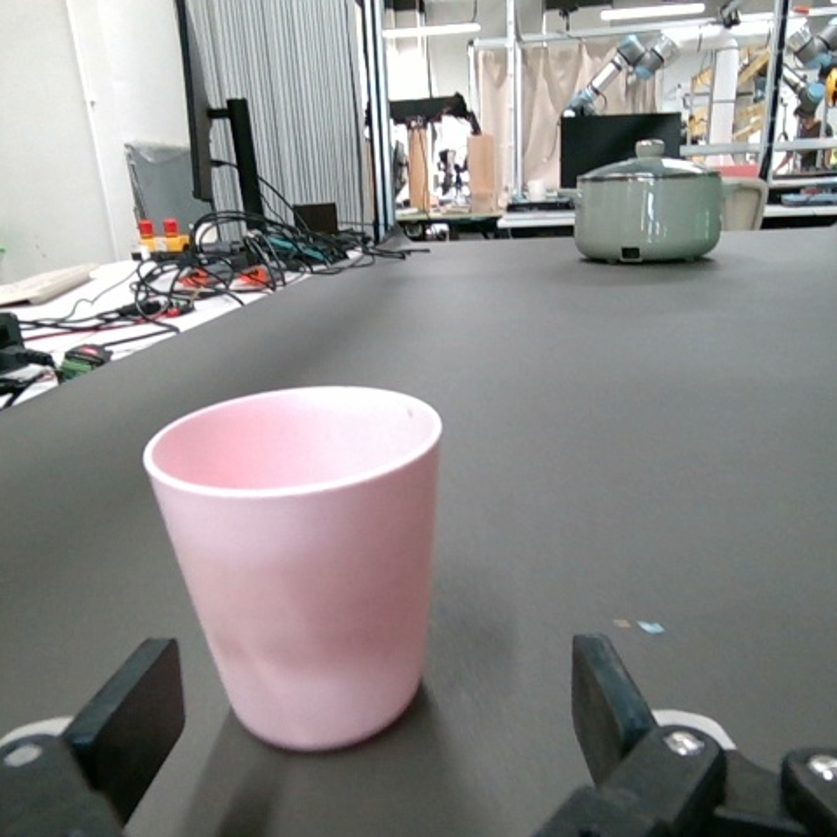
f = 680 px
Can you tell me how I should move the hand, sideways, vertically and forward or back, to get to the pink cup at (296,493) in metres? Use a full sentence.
The move is 0.016 metres to the left, 0.050 metres up and 0.019 metres back.
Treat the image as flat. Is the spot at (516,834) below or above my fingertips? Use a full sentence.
In the image, the spot at (516,834) is below the fingertips.
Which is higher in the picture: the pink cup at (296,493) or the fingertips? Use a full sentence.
The pink cup at (296,493) is higher in the picture.
